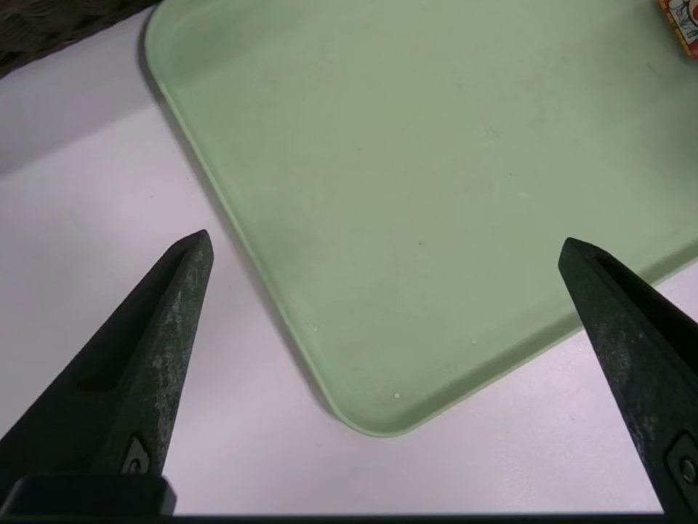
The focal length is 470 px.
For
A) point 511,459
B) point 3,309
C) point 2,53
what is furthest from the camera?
point 511,459

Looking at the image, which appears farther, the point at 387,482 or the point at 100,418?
the point at 387,482

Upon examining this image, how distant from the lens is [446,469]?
0.271 meters

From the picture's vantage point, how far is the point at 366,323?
0.267 m

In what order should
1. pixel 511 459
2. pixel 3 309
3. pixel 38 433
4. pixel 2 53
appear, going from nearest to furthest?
1. pixel 38 433
2. pixel 2 53
3. pixel 3 309
4. pixel 511 459

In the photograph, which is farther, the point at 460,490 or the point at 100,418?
the point at 460,490

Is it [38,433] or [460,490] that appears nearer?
[38,433]

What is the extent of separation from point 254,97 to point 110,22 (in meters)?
0.086

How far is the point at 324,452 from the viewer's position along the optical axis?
0.264 metres

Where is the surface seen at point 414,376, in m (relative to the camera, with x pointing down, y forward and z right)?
(0.066, 0.269, 0.038)

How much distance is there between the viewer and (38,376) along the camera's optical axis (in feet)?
0.820

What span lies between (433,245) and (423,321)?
0.144ft

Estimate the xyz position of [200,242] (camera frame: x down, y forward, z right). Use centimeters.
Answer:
(-0.5, 11.6, -3.7)

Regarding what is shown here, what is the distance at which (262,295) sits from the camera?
26.4 centimetres

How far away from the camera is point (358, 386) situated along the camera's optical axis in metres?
0.265

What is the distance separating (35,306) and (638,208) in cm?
35.4

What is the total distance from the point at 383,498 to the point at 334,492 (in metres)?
0.029

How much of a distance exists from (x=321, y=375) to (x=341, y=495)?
0.229 ft

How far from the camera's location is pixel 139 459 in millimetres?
78

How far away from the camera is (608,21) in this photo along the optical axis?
0.287m

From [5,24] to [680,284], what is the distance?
15.09 inches

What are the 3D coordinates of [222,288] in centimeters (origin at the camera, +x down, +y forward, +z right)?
(1.5, 26.2, -7.1)

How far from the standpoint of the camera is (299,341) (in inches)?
10.13
